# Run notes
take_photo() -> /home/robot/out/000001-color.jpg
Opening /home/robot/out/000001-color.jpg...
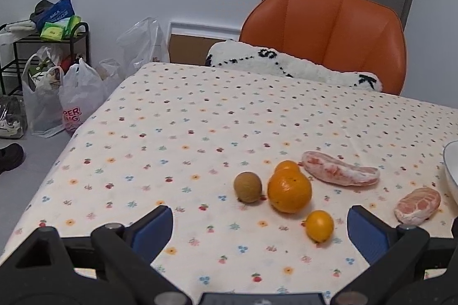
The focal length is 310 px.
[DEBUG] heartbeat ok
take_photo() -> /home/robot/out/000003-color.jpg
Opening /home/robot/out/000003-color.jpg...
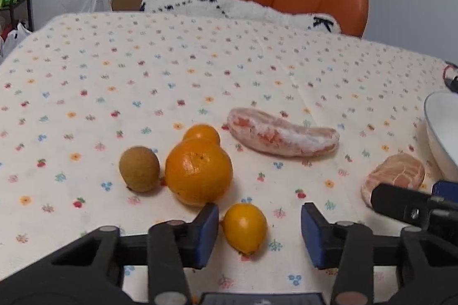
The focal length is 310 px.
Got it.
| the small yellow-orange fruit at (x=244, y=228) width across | 2.5 centimetres |
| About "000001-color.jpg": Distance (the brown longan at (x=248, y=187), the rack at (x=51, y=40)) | 169.5 centimetres |
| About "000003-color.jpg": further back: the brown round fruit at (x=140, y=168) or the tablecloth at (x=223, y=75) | the tablecloth |
